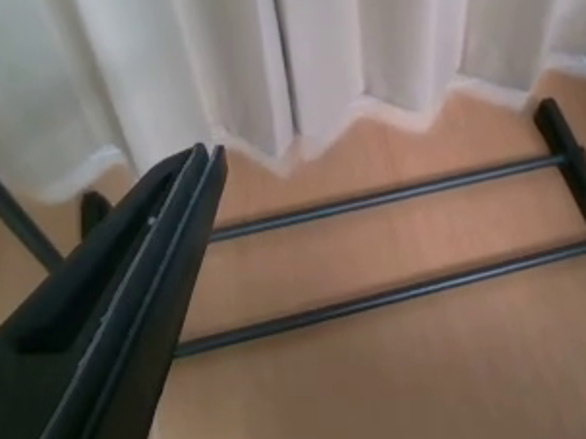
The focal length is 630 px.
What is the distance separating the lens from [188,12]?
862 mm

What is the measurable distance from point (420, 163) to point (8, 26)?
0.615 metres

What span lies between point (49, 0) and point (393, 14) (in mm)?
442

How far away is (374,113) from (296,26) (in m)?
0.294

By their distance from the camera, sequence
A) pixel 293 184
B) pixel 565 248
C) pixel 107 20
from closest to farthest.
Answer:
pixel 107 20 → pixel 565 248 → pixel 293 184

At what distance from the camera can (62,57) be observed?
88.0 centimetres

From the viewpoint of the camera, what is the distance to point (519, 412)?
0.810 meters

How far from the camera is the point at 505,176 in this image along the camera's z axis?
1007mm

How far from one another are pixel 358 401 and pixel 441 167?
0.411 m

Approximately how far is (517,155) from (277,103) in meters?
0.415

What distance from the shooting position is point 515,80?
1058 millimetres

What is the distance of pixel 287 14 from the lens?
0.820m

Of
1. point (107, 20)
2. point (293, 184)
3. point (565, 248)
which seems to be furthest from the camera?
point (293, 184)

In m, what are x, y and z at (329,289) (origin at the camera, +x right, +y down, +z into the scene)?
(0.056, 0.102, 0.942)

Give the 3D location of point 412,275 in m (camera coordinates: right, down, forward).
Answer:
(0.179, 0.084, 0.936)

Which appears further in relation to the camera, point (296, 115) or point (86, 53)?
point (296, 115)

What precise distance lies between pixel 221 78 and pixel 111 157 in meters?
0.241

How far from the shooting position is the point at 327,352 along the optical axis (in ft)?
2.922

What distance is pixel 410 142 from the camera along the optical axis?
42.29 inches

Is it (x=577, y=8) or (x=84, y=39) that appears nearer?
(x=84, y=39)

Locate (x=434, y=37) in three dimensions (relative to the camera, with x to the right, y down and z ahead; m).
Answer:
(0.212, -0.275, 0.923)

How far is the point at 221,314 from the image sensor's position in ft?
3.095

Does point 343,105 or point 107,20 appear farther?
point 343,105
